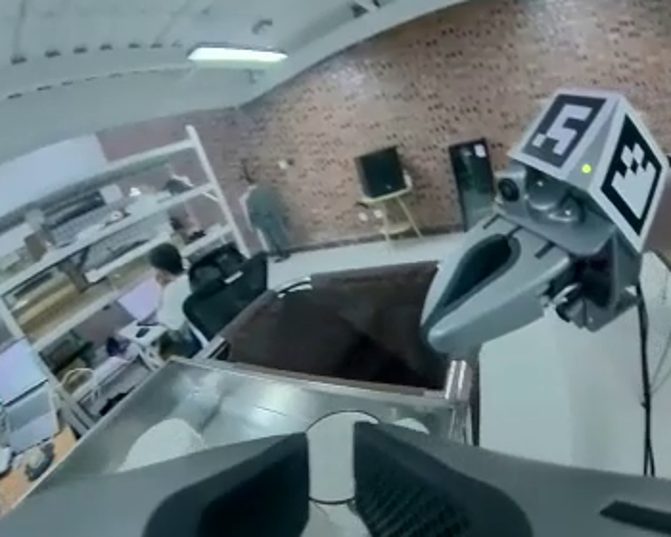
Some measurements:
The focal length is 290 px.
camera distance difference pixel <119, 219> vs pixel <572, 219> - 1.60 metres
camera distance difference pixel <524, 346> vs pixel <551, 277> - 1.32 metres
camera distance difference pixel <439, 229> vs pixel <321, 392> - 2.99 metres
viewer distance to pixel <505, 351> - 1.48 metres
Euclidean distance pixel <572, 219> to pixel <551, 277> - 0.04 metres
